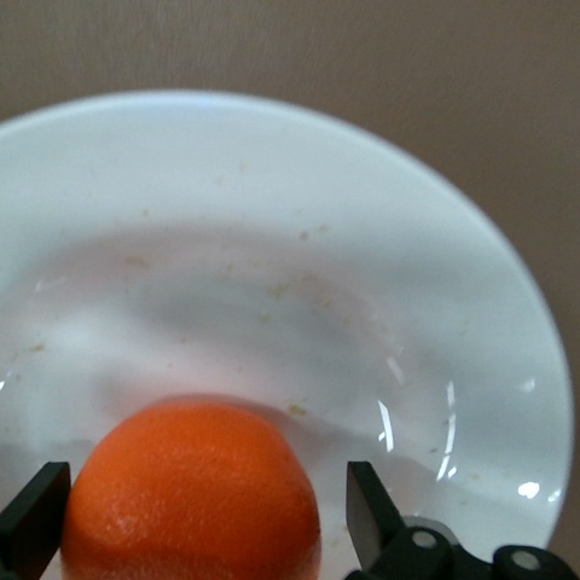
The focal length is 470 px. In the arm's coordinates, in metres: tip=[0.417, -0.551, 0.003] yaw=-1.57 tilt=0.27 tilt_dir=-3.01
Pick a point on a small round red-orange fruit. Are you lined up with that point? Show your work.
Small round red-orange fruit: at (191, 488)
Spot straight below the gripper: (210, 467)
Gap right in the picture: about -0.003 m
Gap up in the picture: about 0.027 m (as if seen from straight overhead; perspective puts the point's pixel below the landing spot)
Picture right, in the arm's axes = (cos(yaw), sin(yaw)) = (cos(-1.57), sin(-1.57)) = (0.001, -1.000)
Picture up, in the arm's axes = (-sin(yaw), cos(yaw)) = (1.000, 0.001)
Move = gap right * picture right + gap up * picture up = -0.003 * (0.001, -1.000) + 0.027 * (1.000, 0.001) = (0.027, 0.003) m
Goal = tip + move = (0.417, -0.551) + (0.027, 0.003) = (0.444, -0.548) m
Length of the move = sqrt(0.027^2 + 0.003^2) = 0.027 m
Lined up (within 0.02 m)? 0.027 >= 0.02, so no
